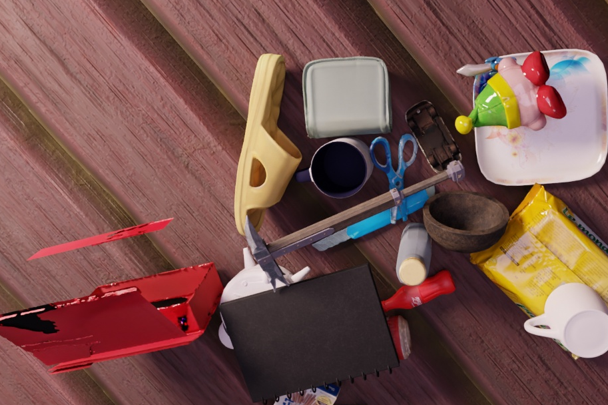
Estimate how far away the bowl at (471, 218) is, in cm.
87.6
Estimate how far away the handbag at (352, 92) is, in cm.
87.3
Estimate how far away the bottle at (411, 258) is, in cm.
86.1
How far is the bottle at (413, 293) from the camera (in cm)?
93.6
